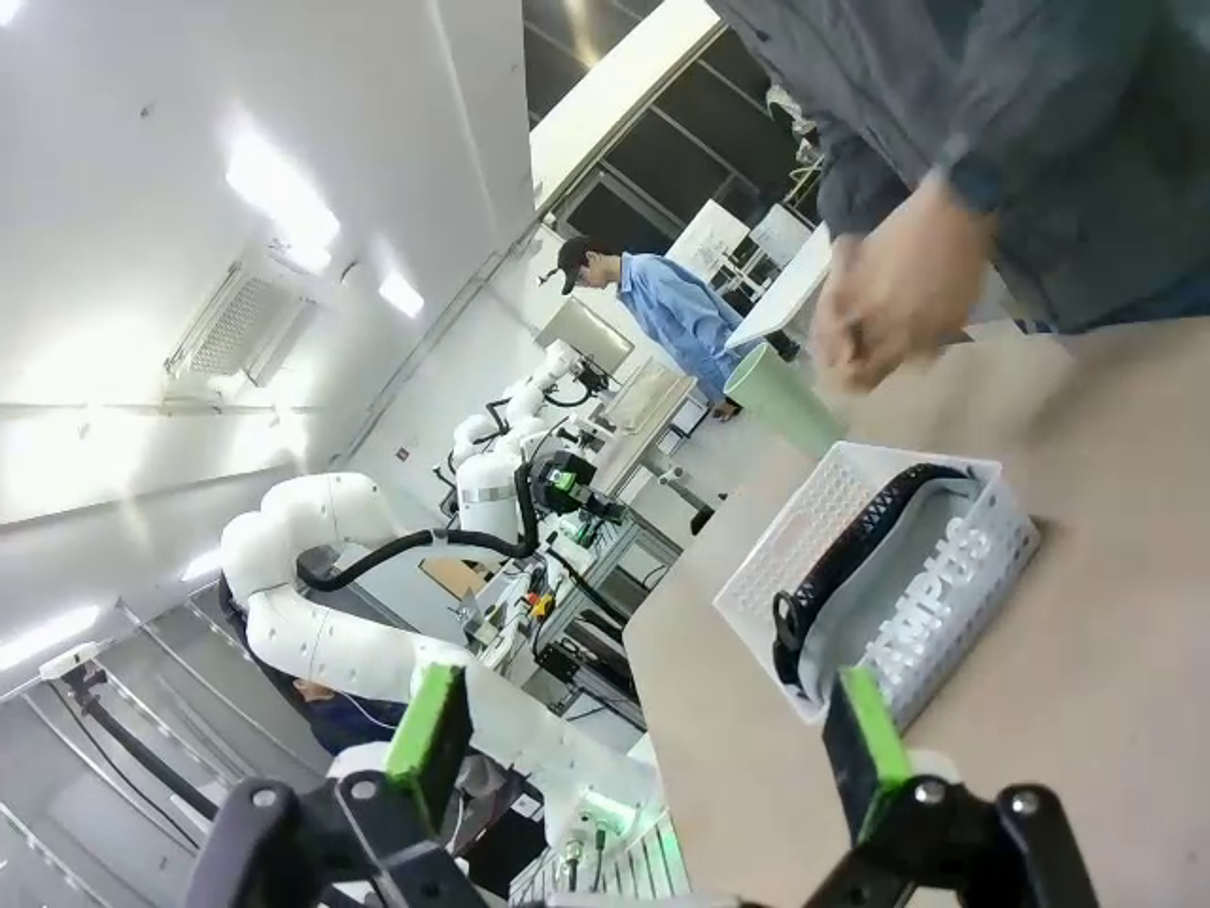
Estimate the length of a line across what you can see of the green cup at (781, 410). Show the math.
Physical size ~ 7.3 cm
Edge pixels: (768, 426), (804, 385)
Size in the image = sqrt((804 - 768)**2 + (426 - 385)**2) = 55 px
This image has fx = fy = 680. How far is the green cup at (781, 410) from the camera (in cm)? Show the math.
Distance = focal length * physical size / size in the image = 680 * 7.3 / 55 = 90.3 cm
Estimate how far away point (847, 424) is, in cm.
88.5
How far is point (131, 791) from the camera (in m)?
2.404
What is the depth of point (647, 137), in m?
5.229
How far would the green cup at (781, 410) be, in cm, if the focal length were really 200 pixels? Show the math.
Distance = focal length * physical size / size in the image = 200 * 7.3 / 55 = 26.5 cm
